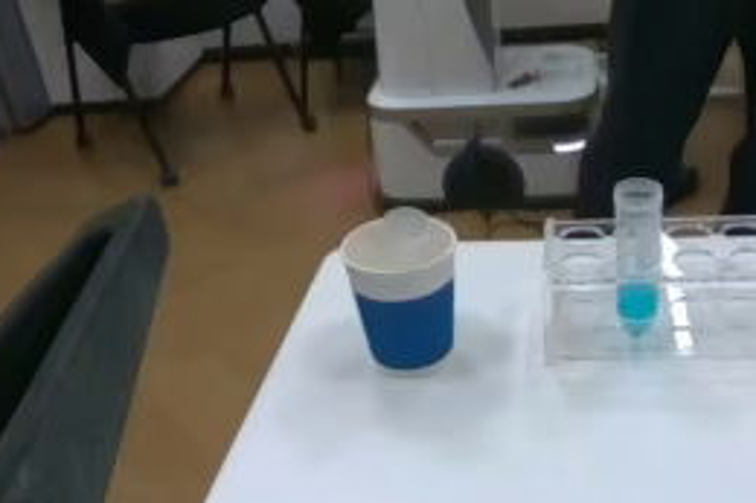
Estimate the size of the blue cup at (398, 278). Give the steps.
Actual size ≈ 11.1 cm
Edge pixels: (398, 210), (398, 370)
Size in the image = 370 - 210 = 160 px
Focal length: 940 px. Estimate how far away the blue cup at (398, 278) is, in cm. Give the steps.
Depth = focal length × actual size / size in the image = 940 × 11.1 / 160 = 65.2 cm
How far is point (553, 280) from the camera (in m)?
0.70
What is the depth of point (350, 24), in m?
3.09
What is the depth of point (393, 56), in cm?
229.5
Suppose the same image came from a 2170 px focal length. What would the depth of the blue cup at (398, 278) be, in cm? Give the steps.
Depth = focal length × actual size / size in the image = 2170 × 11.1 / 160 = 150.5 cm
